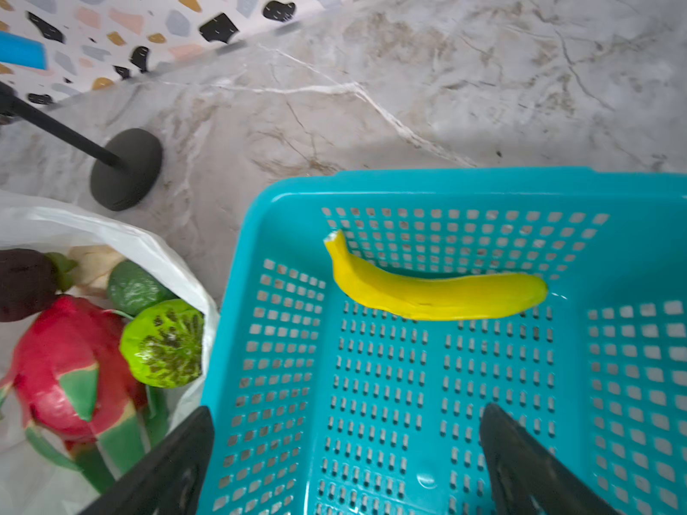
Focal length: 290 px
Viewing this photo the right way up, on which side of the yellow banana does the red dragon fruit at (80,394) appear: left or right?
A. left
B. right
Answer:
A
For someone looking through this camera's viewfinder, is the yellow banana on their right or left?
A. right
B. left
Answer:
A
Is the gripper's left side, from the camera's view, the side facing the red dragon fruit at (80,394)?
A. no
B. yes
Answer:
B
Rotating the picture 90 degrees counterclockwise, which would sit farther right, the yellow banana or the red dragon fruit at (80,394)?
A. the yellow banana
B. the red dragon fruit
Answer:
B
